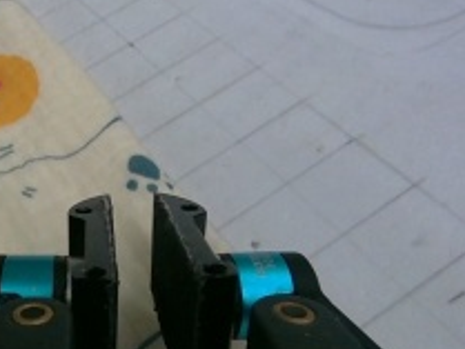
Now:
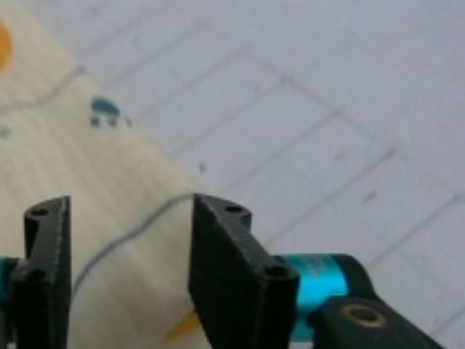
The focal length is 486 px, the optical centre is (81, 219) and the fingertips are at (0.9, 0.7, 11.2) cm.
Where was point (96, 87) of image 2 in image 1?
[134, 142]
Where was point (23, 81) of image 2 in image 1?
[50, 128]
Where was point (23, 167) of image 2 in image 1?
[48, 235]
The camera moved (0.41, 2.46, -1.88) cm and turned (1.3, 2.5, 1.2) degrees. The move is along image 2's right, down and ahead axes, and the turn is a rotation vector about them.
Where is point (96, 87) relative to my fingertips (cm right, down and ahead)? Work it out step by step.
Same point in image 1: (134, 142)
Lens distortion: small
With the camera's turn undone = (134, 142) rotated by (-1.3, -2.5, -1.2) degrees = (111, 153)
Disparity in y = 153 - 87 = 66 px
Pixels from centre = 153 - 219 = -66 px
Depth = (focal length * move down - pixels from centre * move ahead) / disparity = (486 * 2.46 - (-66) * (-1.88)) / 66 = (1195.56 - 124.08) / 66 = 1071.48 / 66 = 16.2 cm
Right of the camera = (x - centre x) * depth / focal length = (96 - 81) * 16.2 / 486 = 0.5 cm
Down from the camera = (y - centre y) * depth / focal length = (87 - 219) * 16.2 / 486 = -4.4 cm
From the fingertips = (right, down, depth) - fingertips = (0.5, -4.4, 16.2) - (0.9, 0.7, 11.2) = (-0.4, -5.1, 5.0) cm
Between the fingers? no
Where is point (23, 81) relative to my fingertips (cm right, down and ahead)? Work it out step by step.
Same point in image 1: (50, 128)
Lens distortion: small
With the camera's turn undone = (50, 128) rotated by (-1.3, -2.5, -1.2) degrees = (27, 140)
Disparity in y = 140 - 81 = 59 px
Pixels from centre = 140 - 219 = -79 px
Depth = (focal length * move down - pixels from centre * move ahead) / disparity = (486 * 2.46 - (-79) * (-1.88)) / 59 = (1195.56 - 148.52) / 59 = 1047.04 / 59 = 17.7 cm
Right of the camera = (x - centre x) * depth / focal length = (23 - 81) * 17.7 / 486 = -2.1 cm
Down from the camera = (y - centre y) * depth / focal length = (81 - 219) * 17.7 / 486 = -5.0 cm
From the fingertips = (right, down, depth) - fingertips = (-2.1, -5.0, 17.7) - (0.9, 0.7, 11.2) = (-3.0, -5.7, 6.5) cm
Between the fingers? no
